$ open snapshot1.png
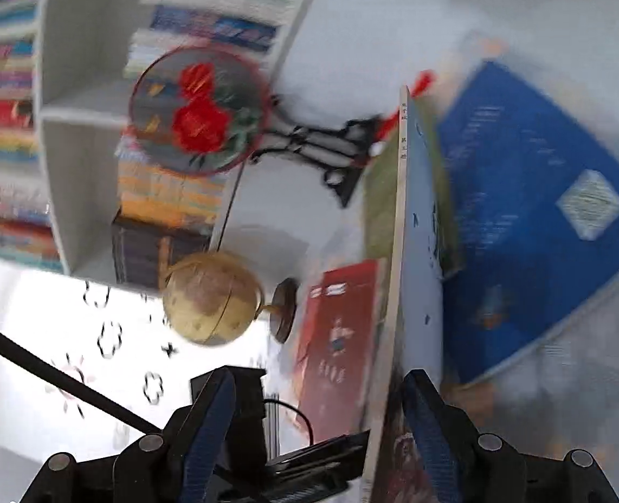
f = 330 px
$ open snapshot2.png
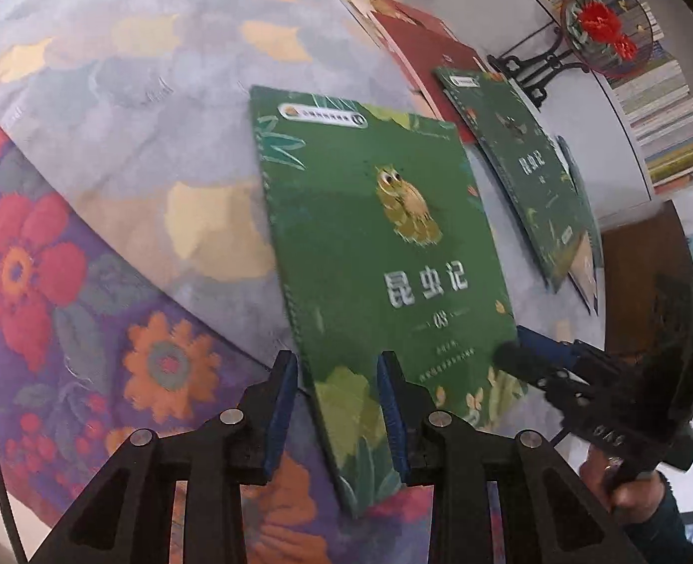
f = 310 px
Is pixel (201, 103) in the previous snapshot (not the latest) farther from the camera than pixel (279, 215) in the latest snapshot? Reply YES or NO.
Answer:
YES
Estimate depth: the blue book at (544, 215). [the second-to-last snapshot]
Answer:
159 mm
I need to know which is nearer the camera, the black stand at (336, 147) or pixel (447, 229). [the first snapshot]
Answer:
pixel (447, 229)
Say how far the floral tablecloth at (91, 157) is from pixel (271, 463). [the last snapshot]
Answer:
144 mm
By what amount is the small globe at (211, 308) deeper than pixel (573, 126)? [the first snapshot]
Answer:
418 mm
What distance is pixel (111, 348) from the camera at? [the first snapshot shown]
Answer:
1679 mm
